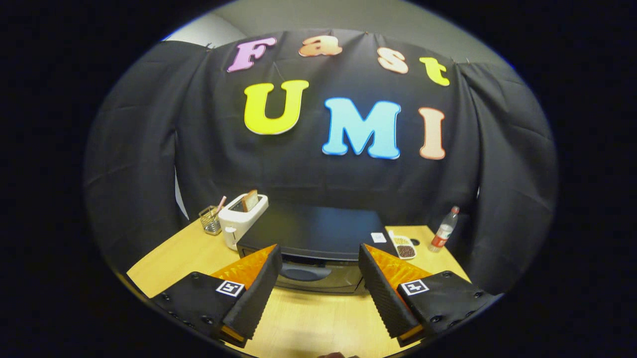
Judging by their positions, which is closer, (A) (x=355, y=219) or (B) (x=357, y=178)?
(A) (x=355, y=219)

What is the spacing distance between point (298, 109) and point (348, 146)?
299mm

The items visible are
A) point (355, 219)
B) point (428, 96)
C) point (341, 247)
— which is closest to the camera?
point (341, 247)

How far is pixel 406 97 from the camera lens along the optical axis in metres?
0.613

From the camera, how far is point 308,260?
0.861 feet

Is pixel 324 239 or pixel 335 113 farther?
pixel 335 113

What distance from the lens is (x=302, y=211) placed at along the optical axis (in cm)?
47.3

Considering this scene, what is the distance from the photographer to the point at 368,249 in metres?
0.130

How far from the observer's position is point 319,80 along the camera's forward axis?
24.16 inches

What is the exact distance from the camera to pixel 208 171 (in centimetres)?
74.6

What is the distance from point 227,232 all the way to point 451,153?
3.629 ft

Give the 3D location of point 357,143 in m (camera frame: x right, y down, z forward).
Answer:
(0.151, -0.191, 0.688)

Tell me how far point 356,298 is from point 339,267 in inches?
6.15

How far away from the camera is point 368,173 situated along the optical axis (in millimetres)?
738

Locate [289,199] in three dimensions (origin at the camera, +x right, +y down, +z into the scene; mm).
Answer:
(-164, 101, 779)

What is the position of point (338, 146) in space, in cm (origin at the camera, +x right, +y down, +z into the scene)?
(6.7, -17.5, 69.6)

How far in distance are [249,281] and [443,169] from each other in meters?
0.981

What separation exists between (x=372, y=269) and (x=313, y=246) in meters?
0.220

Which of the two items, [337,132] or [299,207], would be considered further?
[337,132]

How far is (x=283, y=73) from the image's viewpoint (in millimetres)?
605

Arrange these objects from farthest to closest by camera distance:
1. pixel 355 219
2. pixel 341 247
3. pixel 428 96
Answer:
pixel 428 96
pixel 355 219
pixel 341 247

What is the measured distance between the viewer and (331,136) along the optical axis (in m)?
0.685

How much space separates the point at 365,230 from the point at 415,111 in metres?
0.701
